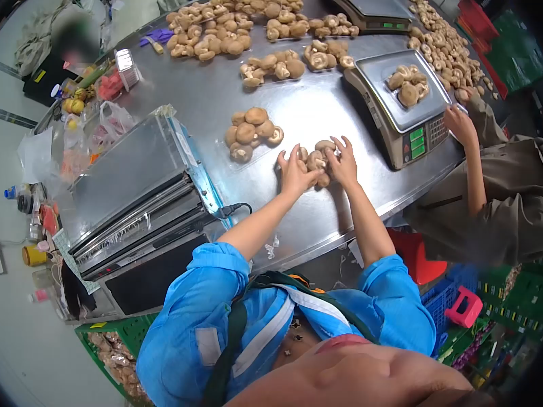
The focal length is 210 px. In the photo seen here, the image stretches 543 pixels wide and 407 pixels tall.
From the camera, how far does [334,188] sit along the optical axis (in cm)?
57.9

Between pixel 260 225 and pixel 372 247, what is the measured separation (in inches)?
9.76

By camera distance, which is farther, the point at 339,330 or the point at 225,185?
the point at 225,185

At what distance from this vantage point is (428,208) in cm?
55.6

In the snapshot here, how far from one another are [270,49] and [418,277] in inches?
54.09

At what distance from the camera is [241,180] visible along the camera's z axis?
22.55 inches

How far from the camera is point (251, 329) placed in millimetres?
196

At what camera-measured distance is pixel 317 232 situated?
56.5 centimetres

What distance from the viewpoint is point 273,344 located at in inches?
7.23

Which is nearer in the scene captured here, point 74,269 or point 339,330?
point 339,330

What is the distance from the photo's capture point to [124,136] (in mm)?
408

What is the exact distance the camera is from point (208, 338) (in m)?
0.175

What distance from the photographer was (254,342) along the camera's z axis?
0.579 ft

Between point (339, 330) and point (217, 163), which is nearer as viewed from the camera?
point (339, 330)

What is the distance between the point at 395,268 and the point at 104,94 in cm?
102.7

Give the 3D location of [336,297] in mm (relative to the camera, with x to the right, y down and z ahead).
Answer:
(112, 159, 317)

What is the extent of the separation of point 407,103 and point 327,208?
387 mm

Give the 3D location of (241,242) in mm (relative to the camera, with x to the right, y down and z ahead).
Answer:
(-55, 71, 373)

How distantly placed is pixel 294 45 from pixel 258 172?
20.38 inches

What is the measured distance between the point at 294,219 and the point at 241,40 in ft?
2.006

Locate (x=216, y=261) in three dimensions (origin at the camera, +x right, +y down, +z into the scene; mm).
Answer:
(-85, 92, 311)
